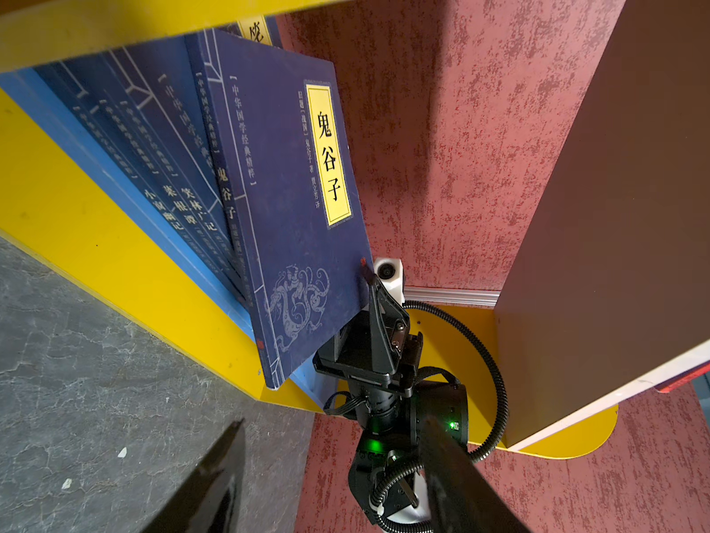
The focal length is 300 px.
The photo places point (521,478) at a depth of 77 cm.
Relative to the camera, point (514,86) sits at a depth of 44 cm.
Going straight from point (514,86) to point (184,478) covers 66 cm.
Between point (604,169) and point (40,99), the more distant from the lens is point (604,169).
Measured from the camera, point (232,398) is 45 cm away.
